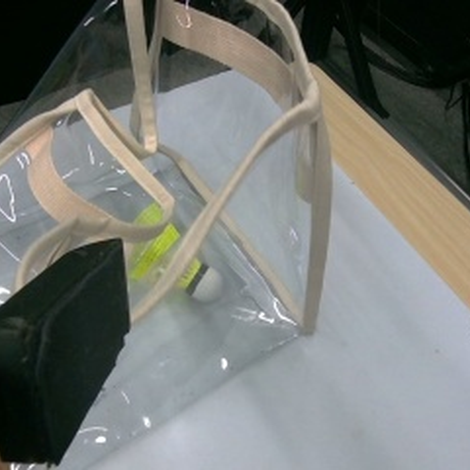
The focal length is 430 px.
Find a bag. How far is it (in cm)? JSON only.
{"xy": [183, 171], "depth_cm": 39.7}
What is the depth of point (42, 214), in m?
0.36
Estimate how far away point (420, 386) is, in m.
0.32
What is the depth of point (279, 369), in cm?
31.4
